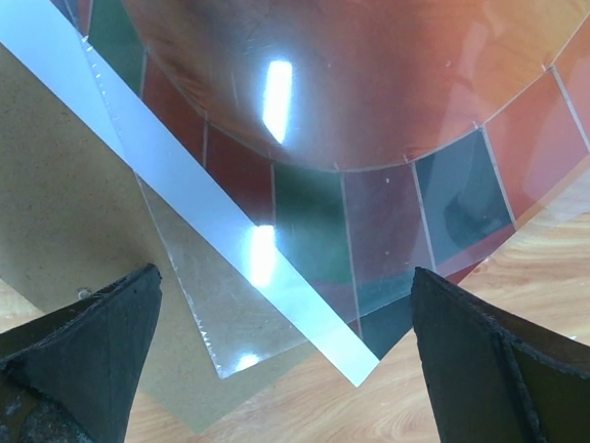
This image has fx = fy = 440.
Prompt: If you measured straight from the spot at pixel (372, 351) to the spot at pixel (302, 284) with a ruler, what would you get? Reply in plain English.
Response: Somewhere around 2.2 in.

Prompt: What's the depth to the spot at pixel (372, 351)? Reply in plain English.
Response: About 8.1 in.

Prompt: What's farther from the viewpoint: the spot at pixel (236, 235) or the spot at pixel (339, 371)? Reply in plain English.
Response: The spot at pixel (339, 371).

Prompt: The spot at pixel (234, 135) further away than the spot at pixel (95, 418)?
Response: Yes

